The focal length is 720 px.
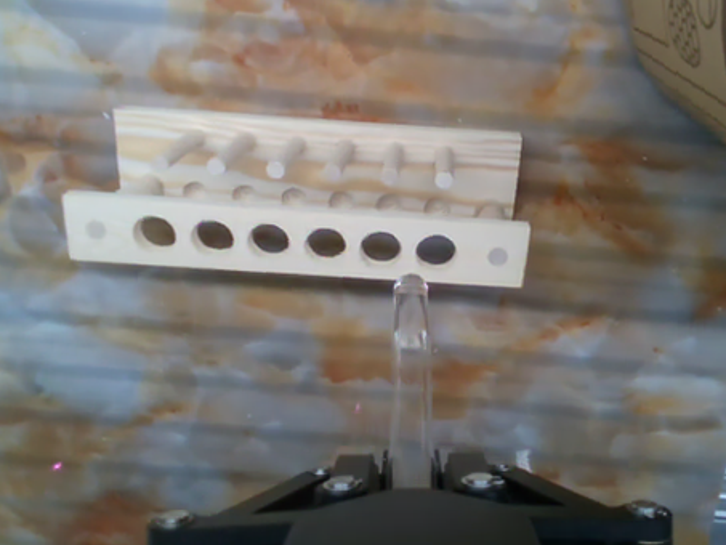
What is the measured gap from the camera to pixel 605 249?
0.453 meters

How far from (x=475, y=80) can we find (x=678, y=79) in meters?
0.130

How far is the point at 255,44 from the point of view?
423 mm

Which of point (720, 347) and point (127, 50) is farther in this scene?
point (720, 347)

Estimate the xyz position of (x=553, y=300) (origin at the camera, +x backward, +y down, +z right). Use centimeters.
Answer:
(-47.0, 1.9, 12.6)

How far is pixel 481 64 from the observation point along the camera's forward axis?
1.362ft

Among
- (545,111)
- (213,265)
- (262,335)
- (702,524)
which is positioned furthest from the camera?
(702,524)

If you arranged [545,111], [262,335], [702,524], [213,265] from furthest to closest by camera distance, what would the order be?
[702,524], [262,335], [545,111], [213,265]

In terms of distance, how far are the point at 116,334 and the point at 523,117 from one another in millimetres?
305

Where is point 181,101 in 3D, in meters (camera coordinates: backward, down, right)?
(-0.440, -0.101, -0.107)

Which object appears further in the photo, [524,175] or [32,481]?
[32,481]

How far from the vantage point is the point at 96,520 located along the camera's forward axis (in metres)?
0.574

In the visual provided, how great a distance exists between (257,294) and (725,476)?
0.362 m

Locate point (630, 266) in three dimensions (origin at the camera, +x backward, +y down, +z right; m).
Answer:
(-0.456, -0.004, 0.173)

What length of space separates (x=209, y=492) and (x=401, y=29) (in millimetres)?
361

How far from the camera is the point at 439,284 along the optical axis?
1.550 feet

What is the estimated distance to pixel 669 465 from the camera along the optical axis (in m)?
0.514

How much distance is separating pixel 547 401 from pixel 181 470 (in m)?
0.271

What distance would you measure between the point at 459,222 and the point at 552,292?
0.426 feet

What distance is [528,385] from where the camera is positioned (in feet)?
1.631

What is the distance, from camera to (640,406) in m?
0.496

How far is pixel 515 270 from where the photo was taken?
0.375m

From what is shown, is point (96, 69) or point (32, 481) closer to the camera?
point (96, 69)
